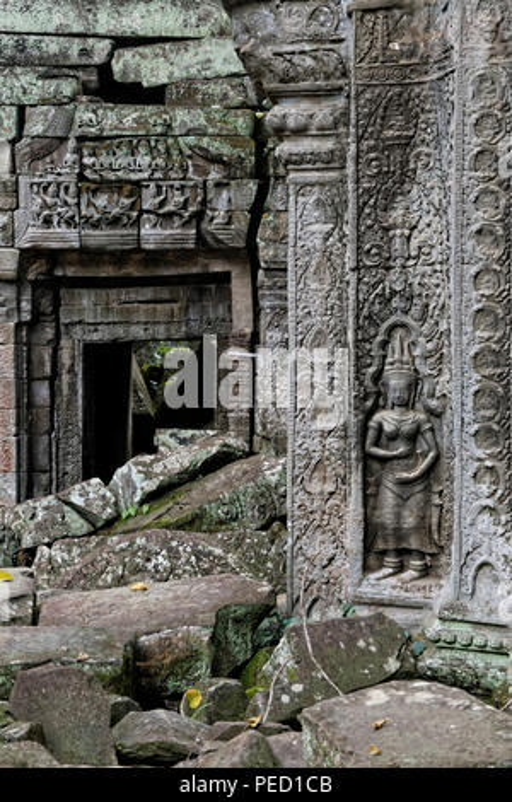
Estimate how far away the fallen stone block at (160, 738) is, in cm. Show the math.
Edge pixels: (112, 732), (208, 732)
Physical span ≈ 29.3 cm
Span in pixels = 208 - 112 = 96 px
Focal length ≈ 1200 px
Depth = focal length · physical span / span in pixels = 1200 · 29.3 / 96 = 366.2 cm
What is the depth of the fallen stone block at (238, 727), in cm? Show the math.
Edge pixels: (209, 731), (290, 731)
Physical span ≈ 25.2 cm
Span in pixels = 290 - 209 = 81 px
Depth = focal length · physical span / span in pixels = 1200 · 25.2 / 81 = 373.3 cm
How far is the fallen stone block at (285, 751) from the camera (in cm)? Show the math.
Edge pixels: (267, 741), (303, 741)
Physical span ≈ 10.6 cm
Span in pixels = 303 - 267 = 36 px
Depth = focal length · physical span / span in pixels = 1200 · 10.6 / 36 = 353.3 cm
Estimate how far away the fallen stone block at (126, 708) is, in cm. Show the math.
Edge pixels: (113, 694), (113, 727)
Physical span ≈ 11.1 cm
Span in pixels = 727 - 694 = 33 px
Depth = focal length · physical span / span in pixels = 1200 · 11.1 / 33 = 403.6 cm
